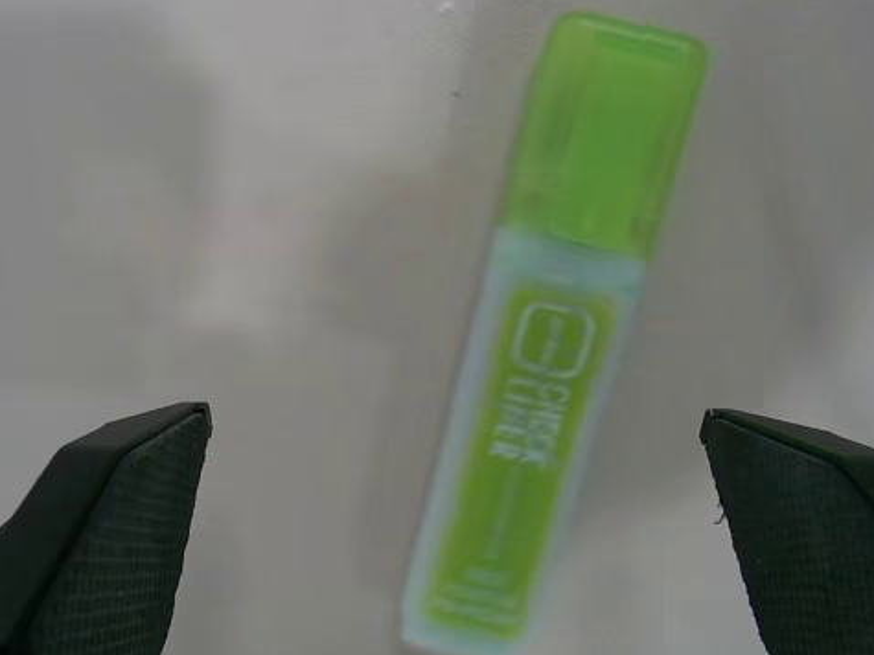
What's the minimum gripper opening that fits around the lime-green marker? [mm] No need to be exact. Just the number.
25
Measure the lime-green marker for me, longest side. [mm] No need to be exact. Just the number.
113
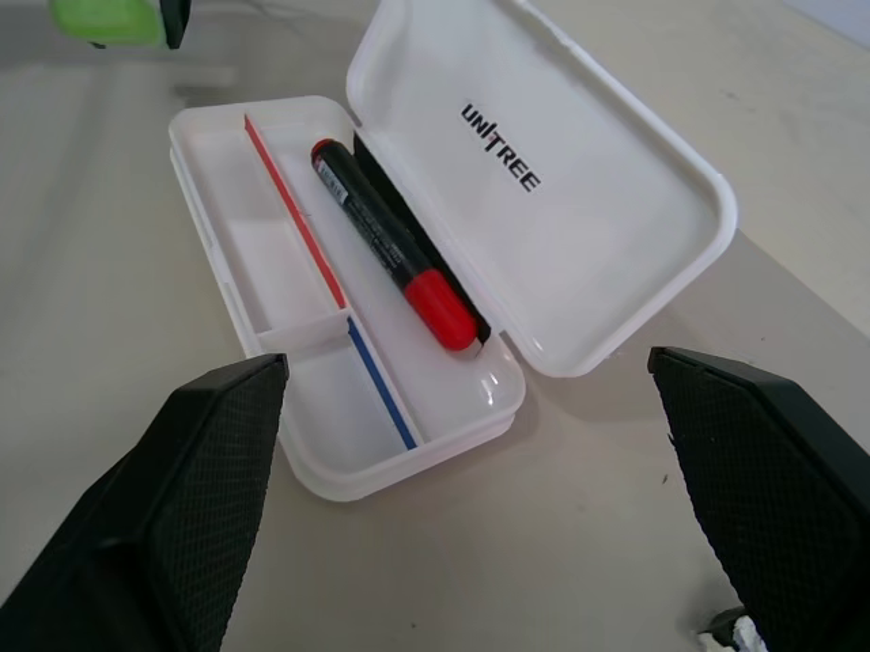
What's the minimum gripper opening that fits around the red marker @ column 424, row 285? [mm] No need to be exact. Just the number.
15
